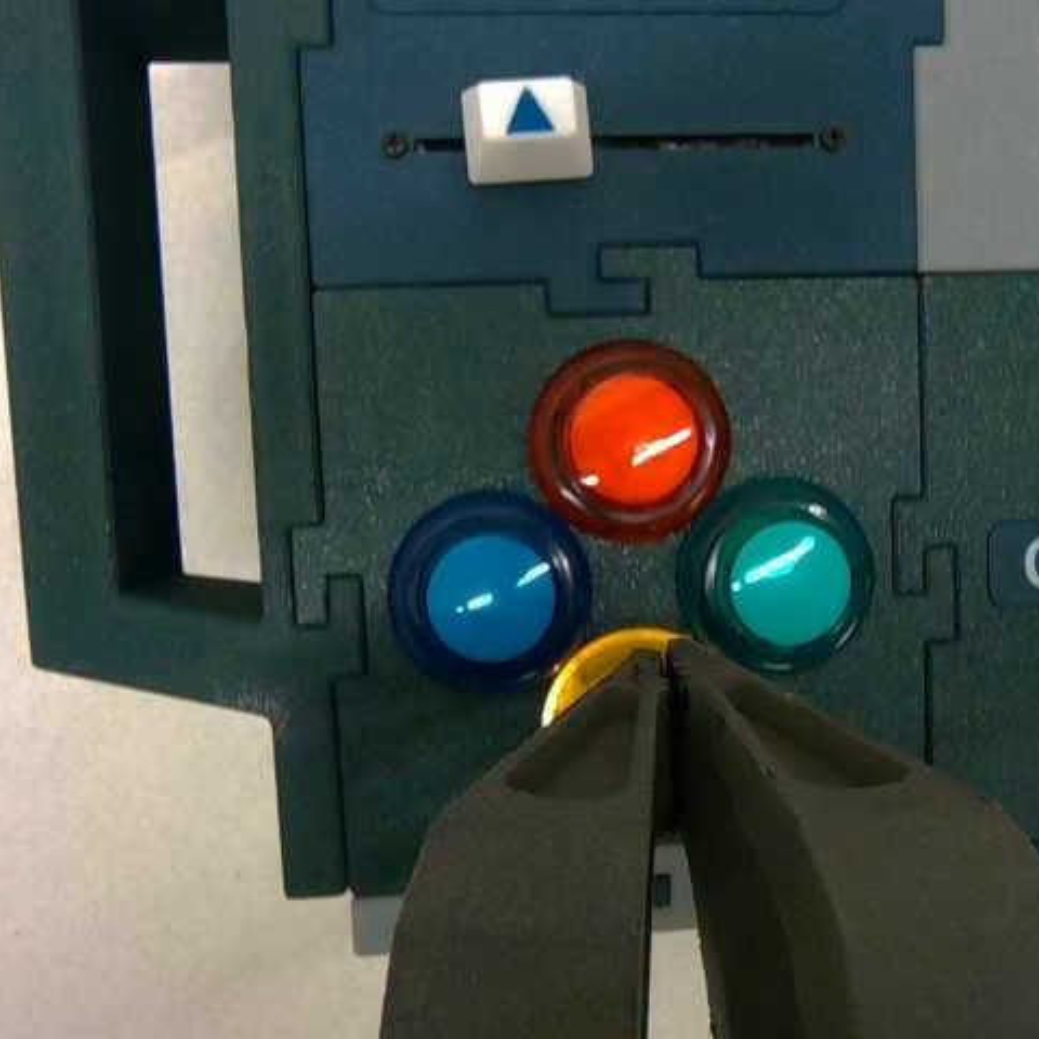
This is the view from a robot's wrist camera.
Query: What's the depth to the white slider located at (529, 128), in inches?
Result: 5.3in.
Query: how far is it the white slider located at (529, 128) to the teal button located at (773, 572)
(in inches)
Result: 3.0in.
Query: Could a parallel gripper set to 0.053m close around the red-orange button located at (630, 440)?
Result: Yes.
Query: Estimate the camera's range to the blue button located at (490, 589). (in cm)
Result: 14.5cm.
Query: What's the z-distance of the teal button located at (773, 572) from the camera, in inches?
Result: 5.9in.
